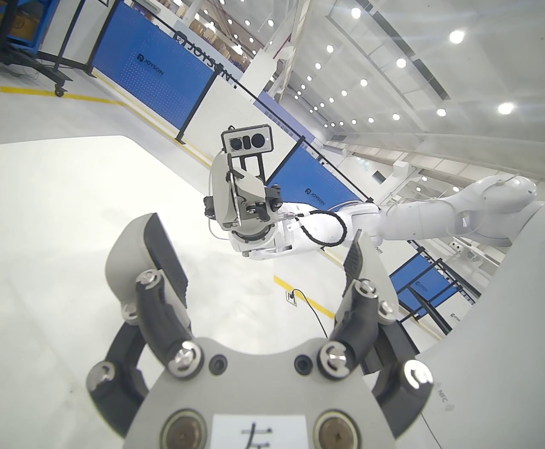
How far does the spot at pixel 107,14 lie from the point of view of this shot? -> around 217.1 cm
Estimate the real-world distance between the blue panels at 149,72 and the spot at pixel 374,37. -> around 457.7 cm
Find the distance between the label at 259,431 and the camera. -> around 4.7 cm
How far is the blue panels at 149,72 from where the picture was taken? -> around 255.0 cm
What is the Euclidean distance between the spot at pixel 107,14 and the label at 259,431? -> around 388.4 cm
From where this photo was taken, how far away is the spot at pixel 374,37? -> around 401.5 cm
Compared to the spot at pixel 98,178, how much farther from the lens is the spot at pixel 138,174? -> around 10.0 cm
